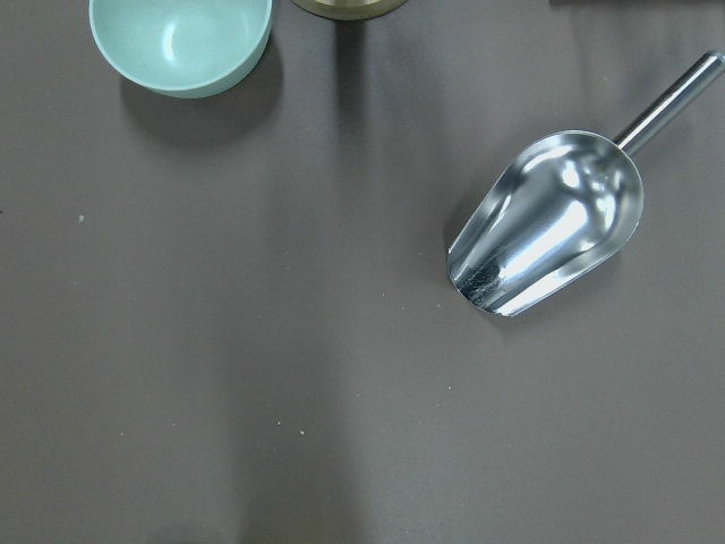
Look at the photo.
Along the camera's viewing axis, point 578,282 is 402 mm out.
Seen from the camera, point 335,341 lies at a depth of 406 mm.
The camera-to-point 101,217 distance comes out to 423 mm.
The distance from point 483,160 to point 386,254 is 107 mm.
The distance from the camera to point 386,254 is 410 mm.
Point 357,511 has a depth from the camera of 394 mm.
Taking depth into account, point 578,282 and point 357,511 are 242 mm apart.
